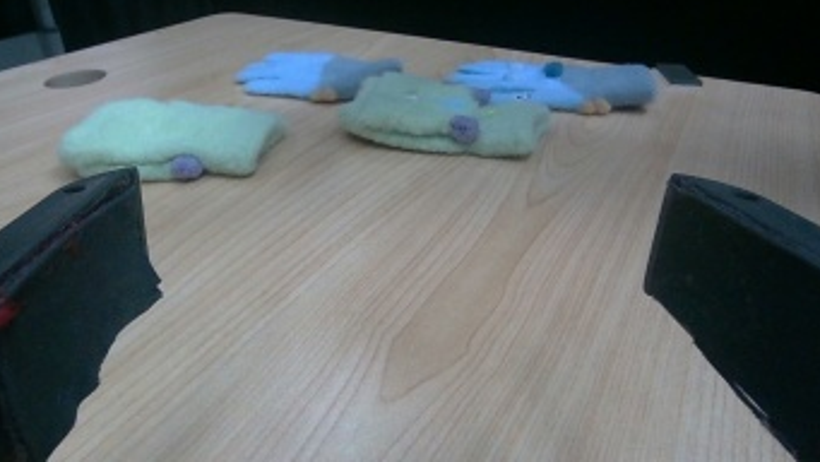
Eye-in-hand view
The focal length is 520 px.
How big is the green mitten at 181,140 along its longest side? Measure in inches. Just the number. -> 4.3
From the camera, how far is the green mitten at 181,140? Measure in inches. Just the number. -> 11.0
